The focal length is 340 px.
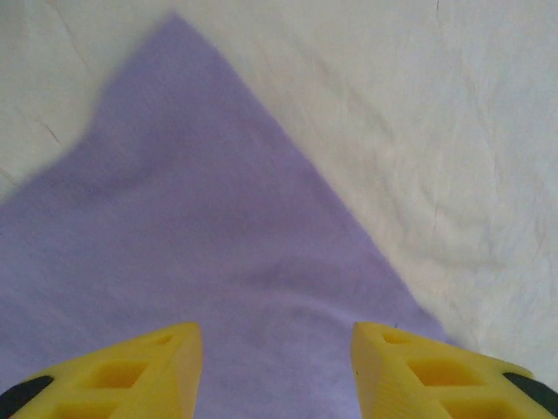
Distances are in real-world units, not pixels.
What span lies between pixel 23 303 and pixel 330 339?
0.144 meters

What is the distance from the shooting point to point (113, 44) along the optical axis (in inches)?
5.45

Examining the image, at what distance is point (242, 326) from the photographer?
0.547ft

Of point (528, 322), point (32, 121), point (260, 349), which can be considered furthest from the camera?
point (528, 322)

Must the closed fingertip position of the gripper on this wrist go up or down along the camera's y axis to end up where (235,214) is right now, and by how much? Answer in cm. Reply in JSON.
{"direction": "up", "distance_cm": 3.4}

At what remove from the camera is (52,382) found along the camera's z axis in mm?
61

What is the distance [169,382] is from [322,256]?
111mm

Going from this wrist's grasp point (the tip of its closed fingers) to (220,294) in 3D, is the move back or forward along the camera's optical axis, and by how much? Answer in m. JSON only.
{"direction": "forward", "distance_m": 0.070}

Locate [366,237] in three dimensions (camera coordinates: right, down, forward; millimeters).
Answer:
(46, 14, 170)

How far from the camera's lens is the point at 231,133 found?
152 millimetres

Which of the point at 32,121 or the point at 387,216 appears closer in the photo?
the point at 32,121

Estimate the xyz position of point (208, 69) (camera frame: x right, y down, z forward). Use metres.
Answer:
(-0.028, -0.060, 0.146)

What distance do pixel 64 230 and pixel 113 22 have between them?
0.089m

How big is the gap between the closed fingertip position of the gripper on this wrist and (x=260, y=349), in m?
0.085

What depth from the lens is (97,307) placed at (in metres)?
0.154

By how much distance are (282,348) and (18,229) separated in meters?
0.131

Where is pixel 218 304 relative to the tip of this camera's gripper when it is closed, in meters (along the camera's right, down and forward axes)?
(-0.027, 0.009, 0.070)

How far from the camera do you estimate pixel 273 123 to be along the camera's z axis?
0.506 ft

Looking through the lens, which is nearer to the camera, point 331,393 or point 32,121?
point 32,121

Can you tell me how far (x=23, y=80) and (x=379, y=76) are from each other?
0.152 metres

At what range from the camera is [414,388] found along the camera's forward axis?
0.192ft

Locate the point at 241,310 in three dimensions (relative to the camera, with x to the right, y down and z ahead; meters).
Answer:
(-0.016, 0.048, 0.165)

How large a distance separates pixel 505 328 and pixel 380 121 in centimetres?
14.0

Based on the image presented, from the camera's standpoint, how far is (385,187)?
0.168m

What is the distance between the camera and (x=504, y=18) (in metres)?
0.165

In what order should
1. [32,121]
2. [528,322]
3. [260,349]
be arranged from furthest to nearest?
[528,322]
[260,349]
[32,121]

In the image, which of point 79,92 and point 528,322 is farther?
point 528,322
